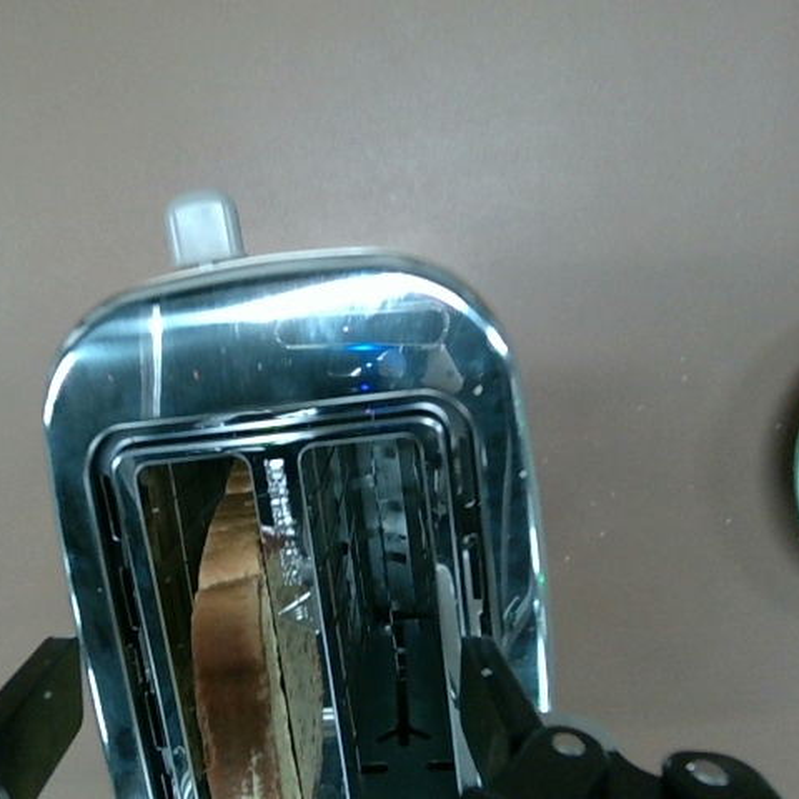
Input: Which way should the gripper move sideways to line up with the toaster, left or right?
Output: right
Input: In this gripper-camera shot, is the bread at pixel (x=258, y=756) positioned more than 1 centimeter from the fingertips, measured point to point?
Output: Yes
Input: I need the gripper to get closer to the toaster. In the image, should it go down or up?
Output: up
